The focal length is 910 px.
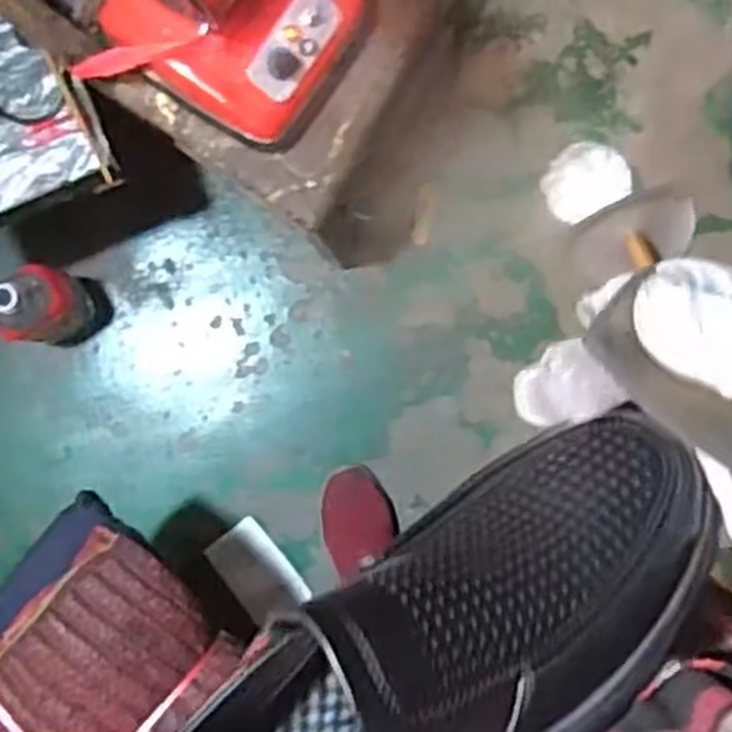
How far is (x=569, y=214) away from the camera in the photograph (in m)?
0.391

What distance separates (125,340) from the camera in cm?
127.1

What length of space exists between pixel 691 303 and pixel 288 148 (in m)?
0.739

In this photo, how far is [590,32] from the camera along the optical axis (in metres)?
1.329

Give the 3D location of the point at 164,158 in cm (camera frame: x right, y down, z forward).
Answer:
(-27.7, -28.7, 126.0)

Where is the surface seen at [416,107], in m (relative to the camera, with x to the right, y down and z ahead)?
(0.071, -0.365, 1.283)

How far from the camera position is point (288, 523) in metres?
1.276

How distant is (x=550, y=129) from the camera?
1.323 metres

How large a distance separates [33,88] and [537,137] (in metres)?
0.691

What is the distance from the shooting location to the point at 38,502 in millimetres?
1259

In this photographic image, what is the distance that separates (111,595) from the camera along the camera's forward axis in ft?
2.928

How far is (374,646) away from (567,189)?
0.223 meters

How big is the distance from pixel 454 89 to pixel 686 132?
0.345m

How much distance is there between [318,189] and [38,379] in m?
0.545

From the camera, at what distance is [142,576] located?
2.981 ft

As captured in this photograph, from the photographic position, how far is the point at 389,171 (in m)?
1.296

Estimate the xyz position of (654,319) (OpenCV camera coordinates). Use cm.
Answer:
(9.1, -1.5, 28.6)
